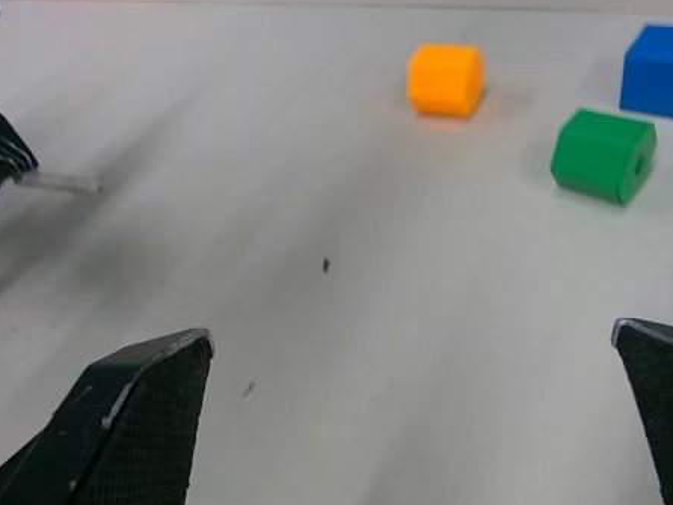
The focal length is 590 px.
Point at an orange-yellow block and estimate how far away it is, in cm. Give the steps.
Position in the image: (445, 71)
Edge pixels: (408, 79), (482, 79)
Apparent size = 482 - 408 = 74 px
Actual size ~ 3.6 cm
Distance from the camera = focal length * actual size / apparent size = 590 * 3.6 / 74 = 28.7 cm
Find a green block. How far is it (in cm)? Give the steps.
Position in the image: (604, 153)
Edge pixels: (556, 143), (649, 166)
Apparent size = sqrt((649 - 556)**2 + (166 - 143)**2) = 96 px
Actual size ~ 3.6 cm
Distance from the camera = focal length * actual size / apparent size = 590 * 3.6 / 96 = 22.1 cm
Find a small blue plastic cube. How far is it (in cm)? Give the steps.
Position in the image: (667, 62)
Edge pixels: (658, 115), (672, 25)
Apparent size = sqrt((672 - 658)**2 + (115 - 25)**2) = 91 px
Actual size ~ 3.8 cm
Distance from the camera = focal length * actual size / apparent size = 590 * 3.8 / 91 = 24.6 cm
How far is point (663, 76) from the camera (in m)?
0.25
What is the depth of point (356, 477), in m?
0.17
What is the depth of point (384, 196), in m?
0.26
